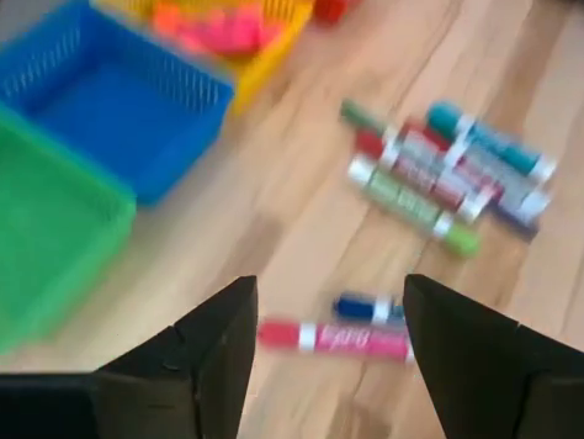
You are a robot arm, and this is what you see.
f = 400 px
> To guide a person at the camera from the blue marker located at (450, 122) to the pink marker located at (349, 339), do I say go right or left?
left
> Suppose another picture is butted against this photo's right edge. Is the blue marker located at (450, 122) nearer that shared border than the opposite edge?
yes
